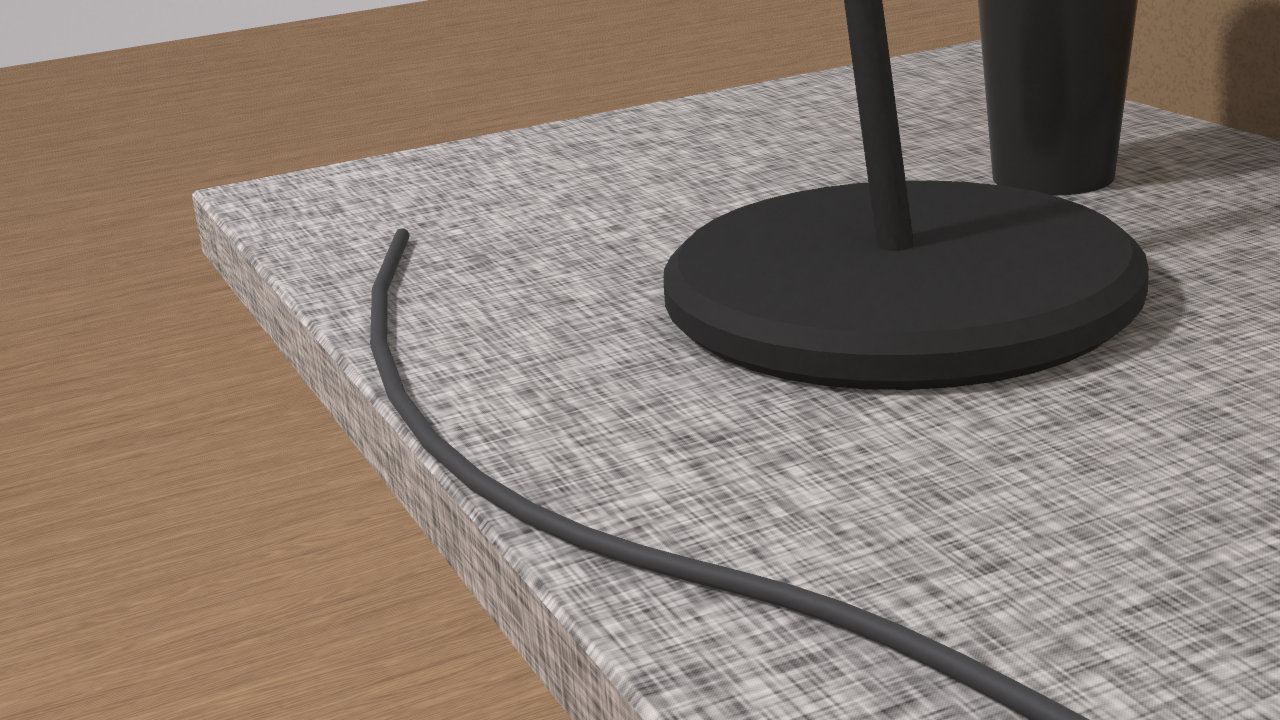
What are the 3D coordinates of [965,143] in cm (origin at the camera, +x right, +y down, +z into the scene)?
(13.7, -9.1, 71.1)

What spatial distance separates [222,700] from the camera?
5.429 feet

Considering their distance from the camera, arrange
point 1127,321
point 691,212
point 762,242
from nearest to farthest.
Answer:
point 1127,321 < point 762,242 < point 691,212

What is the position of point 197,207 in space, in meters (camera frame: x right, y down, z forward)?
(-0.190, -0.065, 0.726)

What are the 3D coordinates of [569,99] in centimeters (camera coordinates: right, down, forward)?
(-15.7, -58.0, 376.7)

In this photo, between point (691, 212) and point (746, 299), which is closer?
point (746, 299)

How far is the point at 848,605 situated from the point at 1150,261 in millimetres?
248

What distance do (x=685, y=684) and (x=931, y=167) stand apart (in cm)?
37.3

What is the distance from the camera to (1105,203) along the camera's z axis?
62.6 cm

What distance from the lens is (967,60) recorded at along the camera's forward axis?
0.844 m

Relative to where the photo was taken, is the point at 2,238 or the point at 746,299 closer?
the point at 746,299

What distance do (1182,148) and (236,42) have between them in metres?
4.233

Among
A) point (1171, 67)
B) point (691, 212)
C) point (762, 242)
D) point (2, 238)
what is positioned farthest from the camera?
point (2, 238)

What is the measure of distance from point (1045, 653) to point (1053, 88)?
0.314 metres

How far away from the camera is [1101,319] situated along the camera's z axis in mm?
492

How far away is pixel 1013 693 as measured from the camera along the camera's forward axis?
0.338 metres

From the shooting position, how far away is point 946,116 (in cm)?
75.1

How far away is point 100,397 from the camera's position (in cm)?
238.4

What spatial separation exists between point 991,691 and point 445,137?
328.2cm

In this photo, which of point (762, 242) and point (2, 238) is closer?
point (762, 242)

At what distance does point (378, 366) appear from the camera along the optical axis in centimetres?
52.2

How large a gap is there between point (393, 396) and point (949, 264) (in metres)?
0.176

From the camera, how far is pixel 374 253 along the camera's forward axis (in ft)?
2.081
